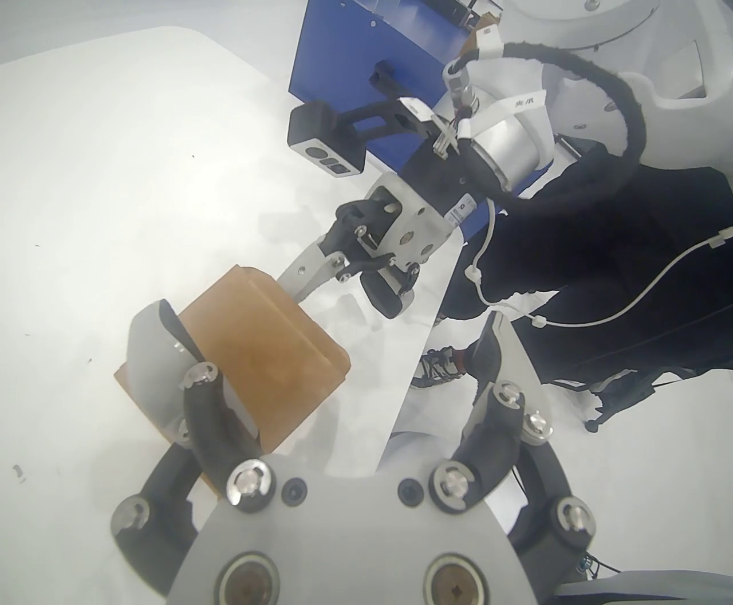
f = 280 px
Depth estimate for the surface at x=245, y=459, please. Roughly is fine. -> 6 cm
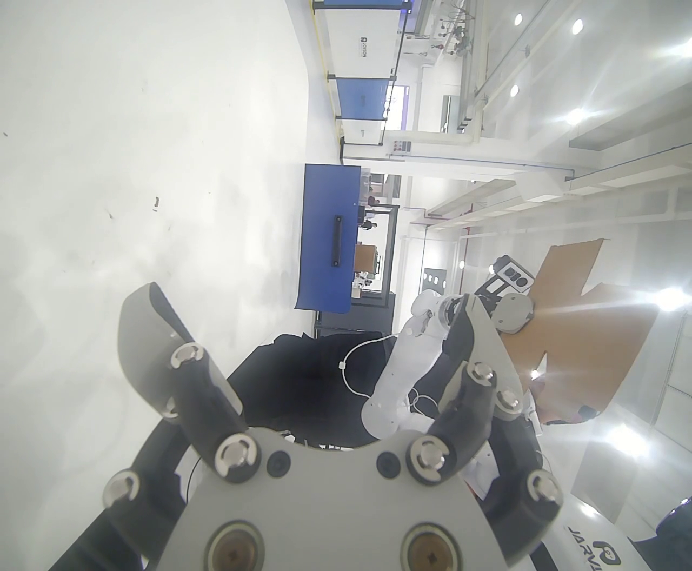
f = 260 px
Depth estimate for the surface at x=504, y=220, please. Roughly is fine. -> 622 cm
